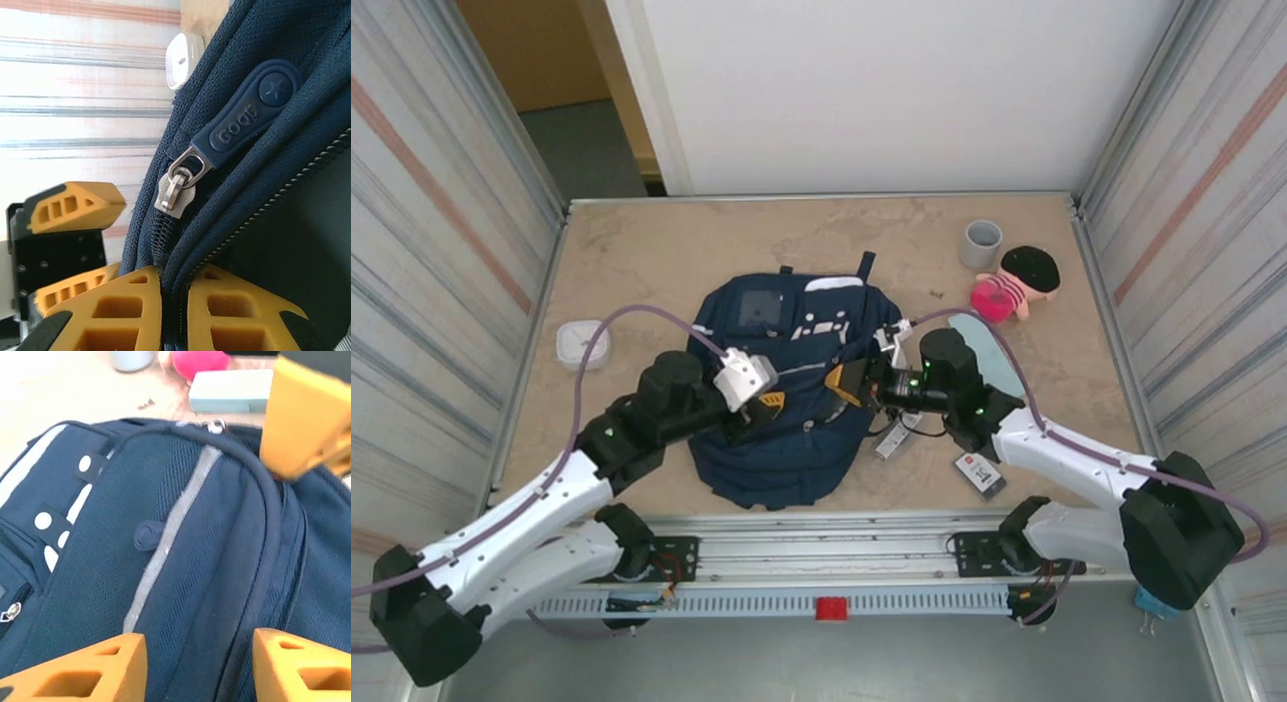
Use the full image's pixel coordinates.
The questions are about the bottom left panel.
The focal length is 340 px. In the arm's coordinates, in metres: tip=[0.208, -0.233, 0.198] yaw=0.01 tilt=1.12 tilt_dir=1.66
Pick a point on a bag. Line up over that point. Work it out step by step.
Bag: pixel (180, 576)
Where the gripper would land: (206, 666)
Offset right in the picture ≈ -0.010 m
Offset up in the picture ≈ 0.033 m
Picture right, in the arm's axes = (cos(yaw), sin(yaw)) = (cos(0.01), sin(0.01)) = (1.000, 0.010)
Picture up, in the arm's axes = (-sin(yaw), cos(yaw)) = (-0.010, 1.000)
Move = offset right × picture right + offset up × picture up = -0.010 × (1.000, 0.010) + 0.033 × (-0.010, 1.000) = (-0.010, 0.033) m
Goal = tip + move = (0.208, -0.233) + (-0.010, 0.033) = (0.198, -0.200) m
Length of the move = √((-0.010)² + 0.033²) = 0.034 m
Lined up before moving (within 0.02 m)? 0.034 ≥ 0.02, so no
